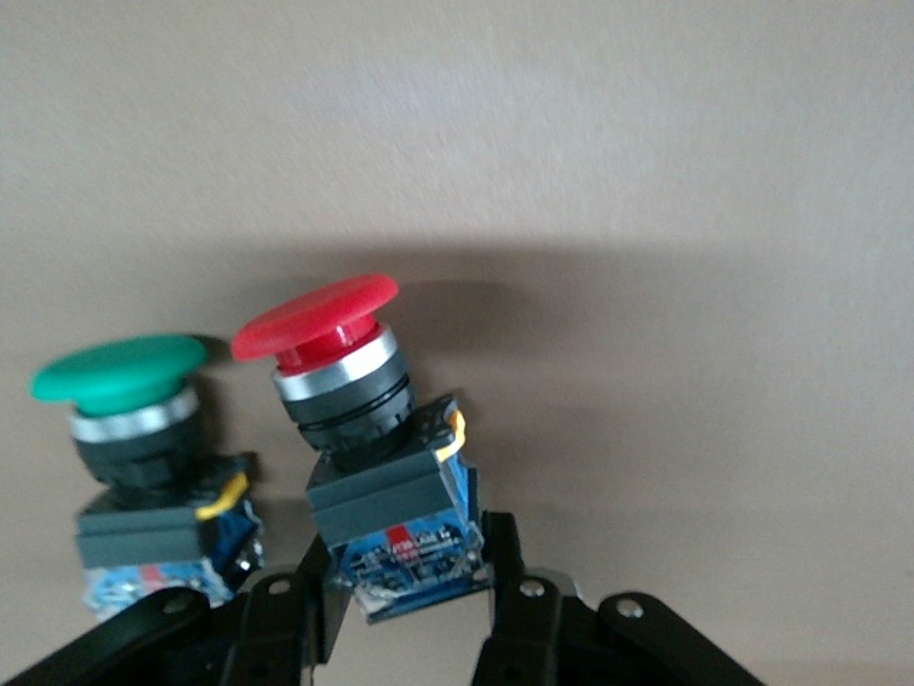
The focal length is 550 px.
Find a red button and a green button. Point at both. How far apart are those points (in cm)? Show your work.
Red button: pixel (319, 327), depth ≈ 11.5 cm
Green button: pixel (116, 378), depth ≈ 12.7 cm
Offset in the image plane ≈ 5.1 cm
Depth offset = 12.7 - 11.5 = 1.2 cm
Straight-line distance = √(offset in the image plane² + depth offset²) = √(5.1² + 1.2²) = 5.2 cm
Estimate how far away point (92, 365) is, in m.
0.13
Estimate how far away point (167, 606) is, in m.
0.11
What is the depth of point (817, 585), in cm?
16.6
